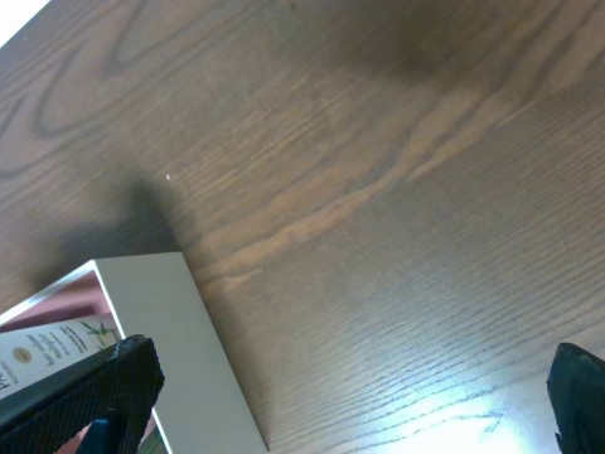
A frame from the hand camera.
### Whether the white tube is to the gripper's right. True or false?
False.

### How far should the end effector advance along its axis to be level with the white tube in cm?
11 cm.

